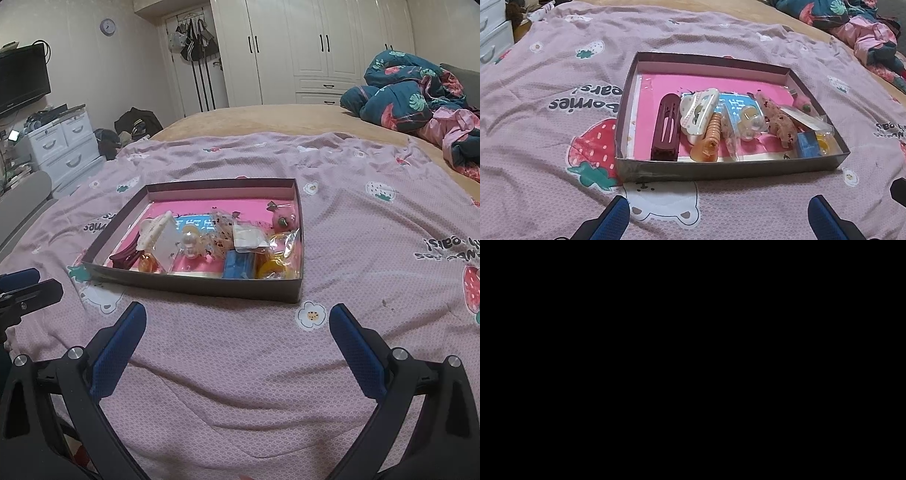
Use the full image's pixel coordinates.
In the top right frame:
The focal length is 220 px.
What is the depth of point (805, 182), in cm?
26.3
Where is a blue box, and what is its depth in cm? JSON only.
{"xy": [809, 145], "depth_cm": 27.1}
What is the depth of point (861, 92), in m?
0.492
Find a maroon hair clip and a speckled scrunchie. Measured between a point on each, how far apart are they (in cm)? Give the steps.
Maroon hair clip: pixel (666, 129), depth ≈ 26.8 cm
Speckled scrunchie: pixel (779, 121), depth ≈ 28.7 cm
Gap in the image plane ≈ 14.8 cm
Depth gap = 28.7 − 26.8 = 1.9 cm
Total distance = √(gap in the image plane² + depth gap²) = √(14.8² + 1.9²) = 14.9 cm
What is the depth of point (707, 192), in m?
0.228
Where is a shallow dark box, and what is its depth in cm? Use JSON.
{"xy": [728, 168], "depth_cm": 22.6}
